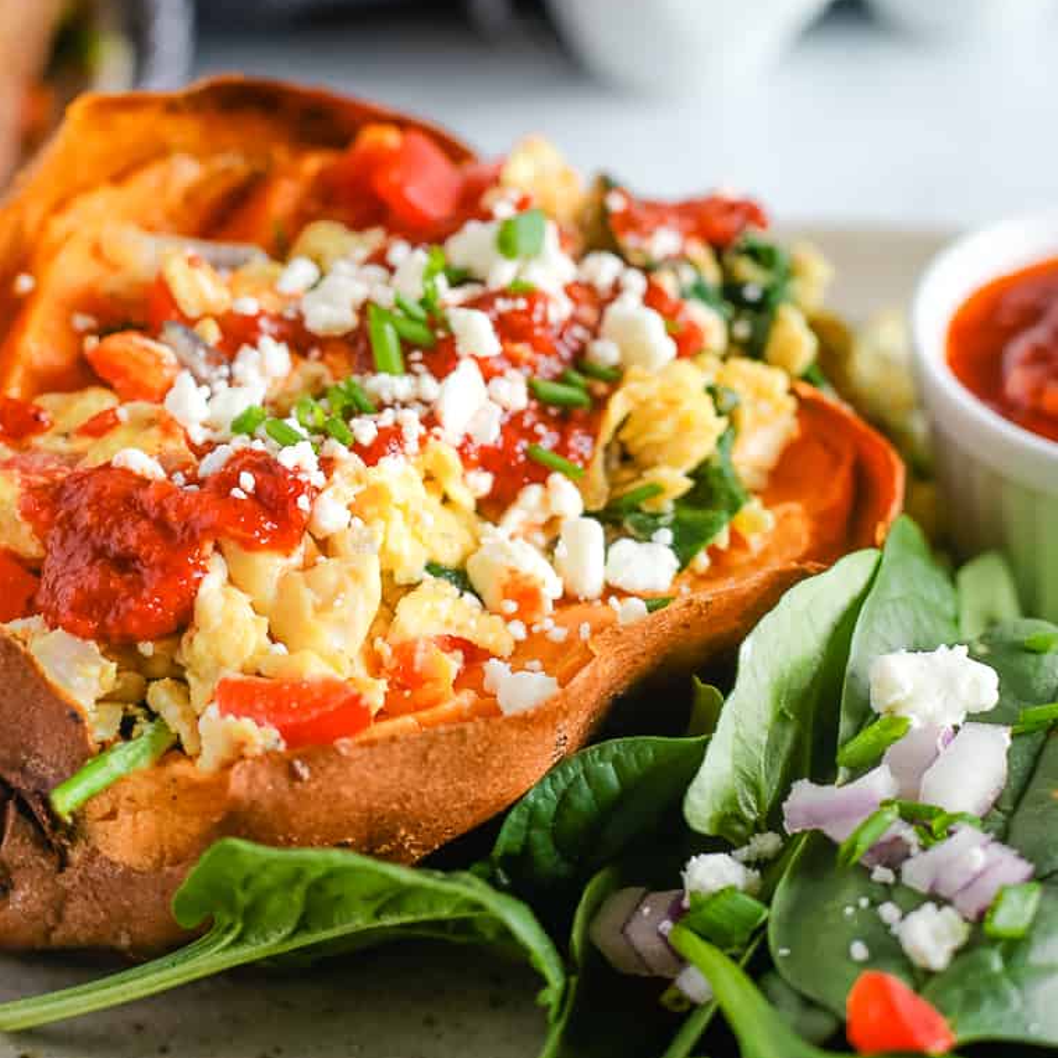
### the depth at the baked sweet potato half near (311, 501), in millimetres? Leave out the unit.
349

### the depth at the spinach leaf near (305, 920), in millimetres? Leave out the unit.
334

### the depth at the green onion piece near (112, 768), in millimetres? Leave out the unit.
334

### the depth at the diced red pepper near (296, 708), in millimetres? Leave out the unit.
335

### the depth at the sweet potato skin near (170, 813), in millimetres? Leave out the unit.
336

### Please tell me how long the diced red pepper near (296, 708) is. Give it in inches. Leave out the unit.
0.6

